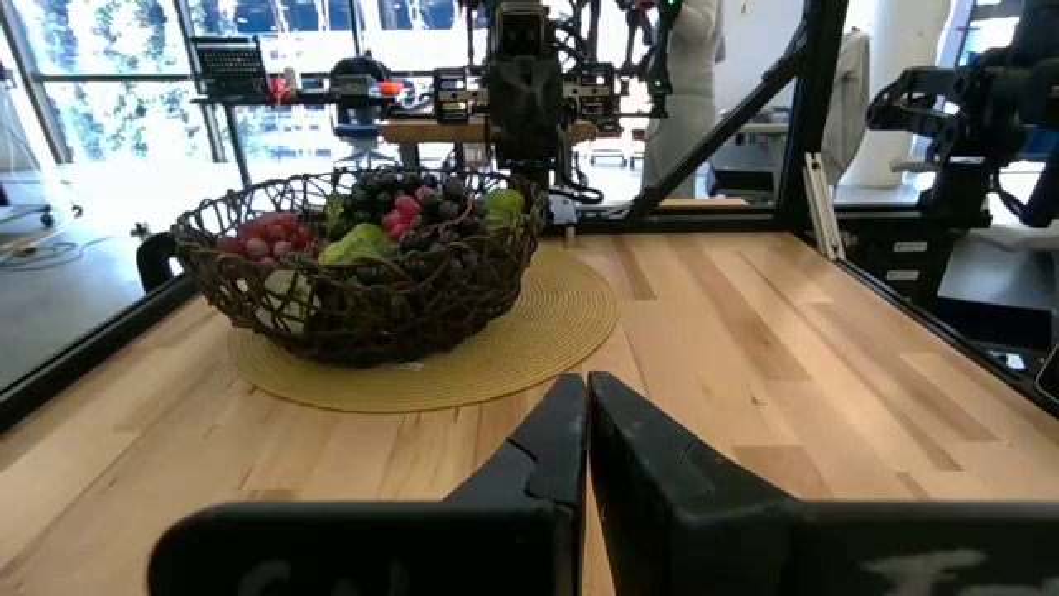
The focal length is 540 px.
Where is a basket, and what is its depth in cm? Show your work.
Pixel: (384, 308)
Endpoints: (181, 262), (522, 271)
Apparent size = √((522 − 181)² + (271 − 262)²) = 341 px
Actual size ≈ 25.4 cm
Distance = focal length × actual size ÷ apparent size = 540 × 25.4 ÷ 341 = 40.2 cm
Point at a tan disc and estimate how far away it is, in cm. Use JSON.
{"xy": [556, 325], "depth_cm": 49.6}
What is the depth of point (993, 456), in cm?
33.1
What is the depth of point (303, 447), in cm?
34.8
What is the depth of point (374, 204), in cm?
54.2
